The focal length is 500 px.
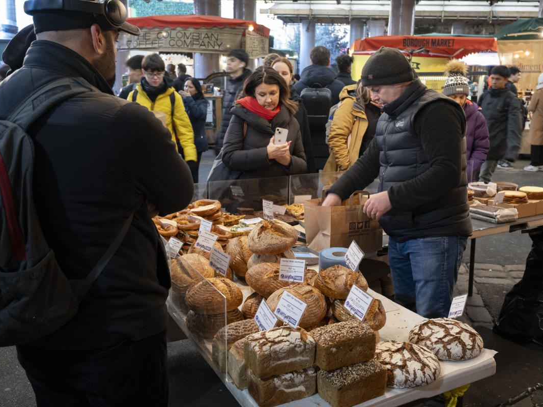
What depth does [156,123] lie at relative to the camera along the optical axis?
136 cm

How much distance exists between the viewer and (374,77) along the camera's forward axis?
90.8 inches

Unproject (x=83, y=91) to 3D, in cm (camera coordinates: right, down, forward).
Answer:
(-49, -29, 130)

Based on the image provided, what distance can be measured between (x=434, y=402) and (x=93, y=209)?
1.69 metres

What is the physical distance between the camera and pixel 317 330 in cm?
154

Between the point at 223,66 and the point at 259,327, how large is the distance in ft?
68.4

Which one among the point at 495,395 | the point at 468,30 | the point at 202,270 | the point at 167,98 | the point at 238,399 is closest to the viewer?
the point at 238,399

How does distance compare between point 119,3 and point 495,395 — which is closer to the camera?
point 119,3

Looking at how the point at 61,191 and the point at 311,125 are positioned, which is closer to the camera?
the point at 61,191

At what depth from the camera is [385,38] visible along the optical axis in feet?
41.2

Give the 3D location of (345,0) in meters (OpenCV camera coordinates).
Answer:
(4.60, -12.59, 30.79)

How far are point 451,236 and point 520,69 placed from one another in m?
13.7

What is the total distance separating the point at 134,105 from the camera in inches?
52.0

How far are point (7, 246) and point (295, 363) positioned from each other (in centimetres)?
83

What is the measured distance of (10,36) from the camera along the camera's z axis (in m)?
13.0

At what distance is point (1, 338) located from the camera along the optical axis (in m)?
1.26

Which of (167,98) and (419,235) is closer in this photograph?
(419,235)

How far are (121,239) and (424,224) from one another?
1508 mm

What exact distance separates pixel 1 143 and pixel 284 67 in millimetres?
3486

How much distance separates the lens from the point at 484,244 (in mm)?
5624

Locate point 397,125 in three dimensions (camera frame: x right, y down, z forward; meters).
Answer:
(0.59, -0.37, 2.34)

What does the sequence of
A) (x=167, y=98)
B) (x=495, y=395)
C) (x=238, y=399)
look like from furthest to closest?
(x=167, y=98) > (x=495, y=395) > (x=238, y=399)

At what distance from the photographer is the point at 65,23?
53.9 inches
